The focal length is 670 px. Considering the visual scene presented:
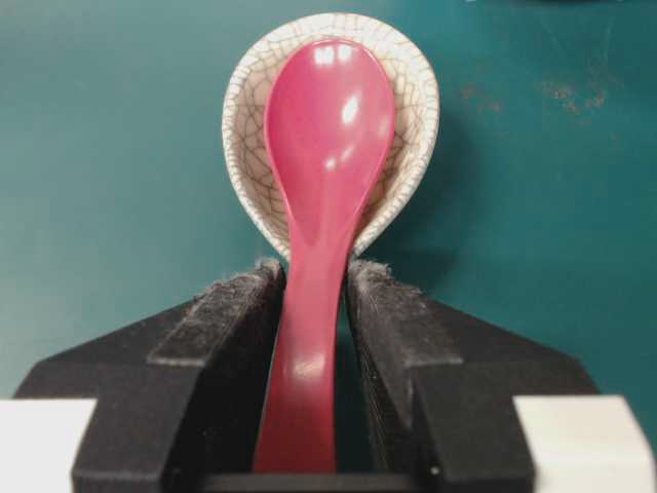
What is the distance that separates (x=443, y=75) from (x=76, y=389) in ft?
0.611

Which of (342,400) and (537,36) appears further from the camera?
(537,36)

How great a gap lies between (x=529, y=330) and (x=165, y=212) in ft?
0.377

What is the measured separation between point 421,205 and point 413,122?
0.088 ft

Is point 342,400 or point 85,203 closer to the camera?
point 342,400

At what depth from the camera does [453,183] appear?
21.2 cm

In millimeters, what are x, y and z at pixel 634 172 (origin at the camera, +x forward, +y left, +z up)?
(212, -99, 27)

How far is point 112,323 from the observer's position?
0.191 m

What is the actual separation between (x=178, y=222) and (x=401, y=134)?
0.074 metres

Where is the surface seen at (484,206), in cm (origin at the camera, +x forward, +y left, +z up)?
(20.8, -5.0, 1.5)

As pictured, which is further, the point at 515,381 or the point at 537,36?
the point at 537,36

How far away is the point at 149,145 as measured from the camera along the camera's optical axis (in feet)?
0.736

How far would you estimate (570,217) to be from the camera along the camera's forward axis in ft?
0.672

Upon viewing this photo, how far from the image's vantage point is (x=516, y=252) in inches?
7.84

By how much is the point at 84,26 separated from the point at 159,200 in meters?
0.091

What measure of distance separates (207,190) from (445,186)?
0.248 feet

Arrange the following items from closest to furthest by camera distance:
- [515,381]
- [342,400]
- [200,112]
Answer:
[515,381] < [342,400] < [200,112]

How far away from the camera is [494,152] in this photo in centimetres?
21.8

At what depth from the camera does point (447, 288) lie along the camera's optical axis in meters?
0.194

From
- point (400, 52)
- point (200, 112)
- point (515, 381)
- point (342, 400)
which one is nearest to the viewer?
point (515, 381)

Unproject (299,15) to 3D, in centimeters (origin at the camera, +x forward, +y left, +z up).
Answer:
(25.5, 1.0, 9.2)

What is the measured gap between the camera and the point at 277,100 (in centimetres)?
19.9

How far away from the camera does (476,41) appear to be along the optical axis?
0.244m
